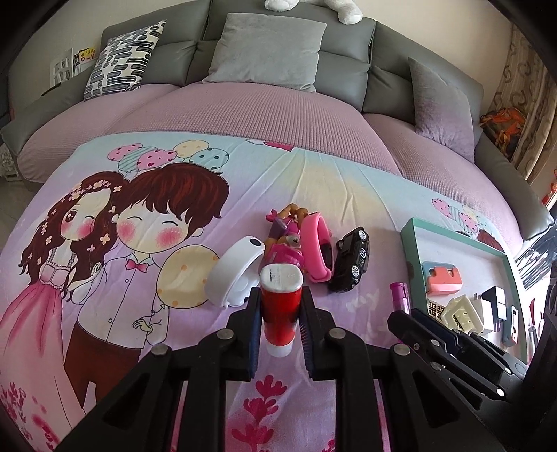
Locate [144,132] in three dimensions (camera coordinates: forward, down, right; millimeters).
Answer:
(341, -224, -277)

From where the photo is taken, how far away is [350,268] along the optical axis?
0.178m

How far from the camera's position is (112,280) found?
0.162m

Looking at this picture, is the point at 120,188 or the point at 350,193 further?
the point at 350,193

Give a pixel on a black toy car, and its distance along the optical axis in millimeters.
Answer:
(352, 259), 187 millimeters

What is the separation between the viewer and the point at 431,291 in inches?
7.45

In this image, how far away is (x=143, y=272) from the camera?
175mm

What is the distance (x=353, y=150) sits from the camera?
40.6 cm

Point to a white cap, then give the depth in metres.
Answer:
(282, 277), 0.099 metres

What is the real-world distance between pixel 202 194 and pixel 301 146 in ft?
0.763

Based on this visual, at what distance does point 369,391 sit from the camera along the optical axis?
0.154 ft

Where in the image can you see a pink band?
(315, 243)

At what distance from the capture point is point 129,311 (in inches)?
5.88

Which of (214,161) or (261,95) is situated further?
(261,95)

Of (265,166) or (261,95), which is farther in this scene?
(261,95)

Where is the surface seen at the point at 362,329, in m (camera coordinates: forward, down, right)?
(0.177, 0.085, 0.079)

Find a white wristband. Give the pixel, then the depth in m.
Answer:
(237,271), 0.148 m

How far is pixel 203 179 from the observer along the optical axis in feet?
0.830

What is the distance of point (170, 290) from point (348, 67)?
0.992m

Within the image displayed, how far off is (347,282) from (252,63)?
75.2 centimetres

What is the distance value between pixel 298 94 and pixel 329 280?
636 millimetres
